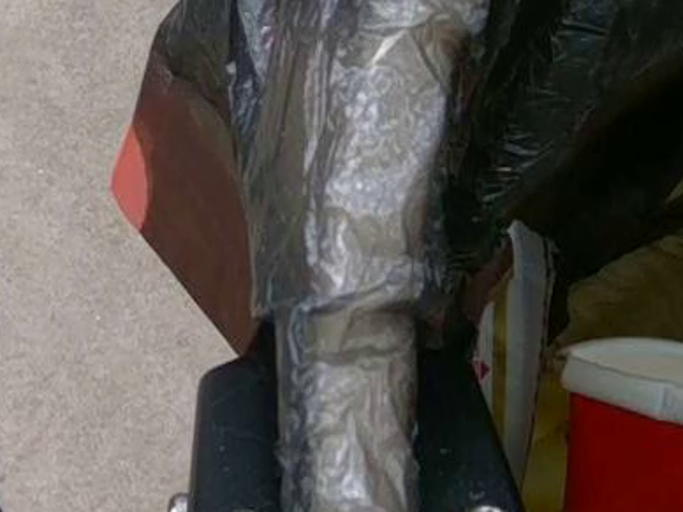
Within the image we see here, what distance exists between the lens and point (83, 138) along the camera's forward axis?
693mm

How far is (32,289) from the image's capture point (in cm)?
61.4

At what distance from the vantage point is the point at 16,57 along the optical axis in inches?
29.26

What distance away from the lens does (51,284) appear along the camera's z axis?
2.024 ft

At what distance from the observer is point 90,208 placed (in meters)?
0.655

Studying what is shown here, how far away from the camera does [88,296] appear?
0.612 meters

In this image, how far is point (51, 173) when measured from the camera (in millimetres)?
672

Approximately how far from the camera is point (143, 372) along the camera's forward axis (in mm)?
582

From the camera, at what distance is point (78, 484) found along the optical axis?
53.7 centimetres
